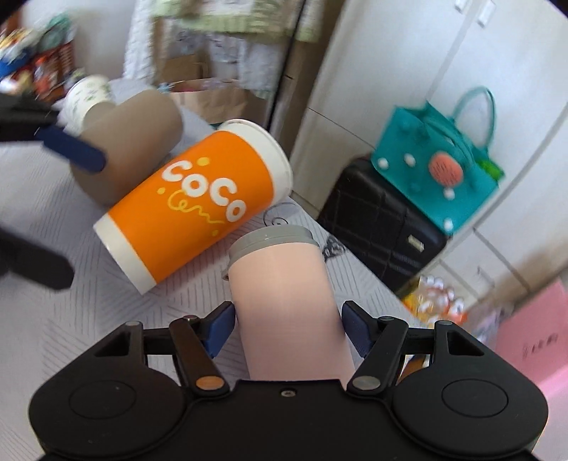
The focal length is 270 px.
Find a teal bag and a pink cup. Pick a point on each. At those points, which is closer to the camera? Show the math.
Teal bag: at (415, 135), depth ≈ 50.0 cm
Pink cup: at (293, 335), depth ≈ 11.7 cm
Compare the depths: 11.7 < 50.0
Closer to the camera: pink cup
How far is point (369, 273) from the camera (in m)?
0.24
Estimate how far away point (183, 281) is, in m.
0.19
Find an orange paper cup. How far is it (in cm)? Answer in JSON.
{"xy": [225, 179], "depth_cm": 16.6}
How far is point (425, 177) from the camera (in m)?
0.54
